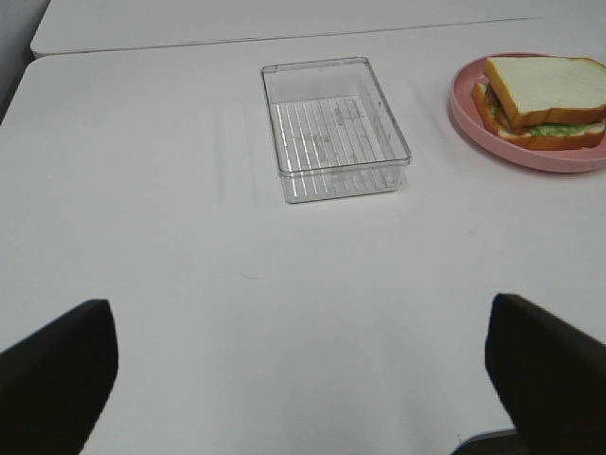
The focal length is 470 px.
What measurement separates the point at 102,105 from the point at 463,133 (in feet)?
1.456

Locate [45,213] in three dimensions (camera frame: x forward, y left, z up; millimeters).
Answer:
(471, 255, -7)

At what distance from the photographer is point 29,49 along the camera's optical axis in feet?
2.363

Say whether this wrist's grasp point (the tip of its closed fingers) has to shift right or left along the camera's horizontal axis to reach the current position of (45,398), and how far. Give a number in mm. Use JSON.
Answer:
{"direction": "left", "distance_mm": 48}

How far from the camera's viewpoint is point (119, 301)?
0.404 metres

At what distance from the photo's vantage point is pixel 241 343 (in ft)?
1.241

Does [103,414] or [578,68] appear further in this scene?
[578,68]

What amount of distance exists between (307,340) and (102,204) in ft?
0.839

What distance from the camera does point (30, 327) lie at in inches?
15.27

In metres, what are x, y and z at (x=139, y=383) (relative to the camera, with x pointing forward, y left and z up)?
(0.357, 0.123, -0.134)

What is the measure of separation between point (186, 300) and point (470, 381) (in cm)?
23.8

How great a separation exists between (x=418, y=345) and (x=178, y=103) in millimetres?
409

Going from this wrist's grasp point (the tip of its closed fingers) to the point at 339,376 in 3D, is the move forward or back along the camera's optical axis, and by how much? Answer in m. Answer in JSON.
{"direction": "forward", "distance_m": 0.238}

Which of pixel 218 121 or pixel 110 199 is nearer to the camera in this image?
pixel 110 199

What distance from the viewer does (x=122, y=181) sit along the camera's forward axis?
0.501 meters

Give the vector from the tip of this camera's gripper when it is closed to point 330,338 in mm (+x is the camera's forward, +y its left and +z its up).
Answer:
(259, -24, -76)

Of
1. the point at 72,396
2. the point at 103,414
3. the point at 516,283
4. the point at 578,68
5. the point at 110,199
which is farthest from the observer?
the point at 578,68

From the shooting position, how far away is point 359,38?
697mm

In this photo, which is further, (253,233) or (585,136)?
(585,136)

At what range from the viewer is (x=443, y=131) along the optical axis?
0.557 m

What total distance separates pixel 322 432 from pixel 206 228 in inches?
8.48

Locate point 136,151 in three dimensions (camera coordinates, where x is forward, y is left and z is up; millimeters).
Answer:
(534, 187, 63)

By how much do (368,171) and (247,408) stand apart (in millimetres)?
243

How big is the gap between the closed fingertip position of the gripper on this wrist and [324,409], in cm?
25.2

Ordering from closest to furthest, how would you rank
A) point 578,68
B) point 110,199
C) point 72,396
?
point 72,396, point 110,199, point 578,68

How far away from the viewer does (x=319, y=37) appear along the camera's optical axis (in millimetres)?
700

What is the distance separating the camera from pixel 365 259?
434 millimetres
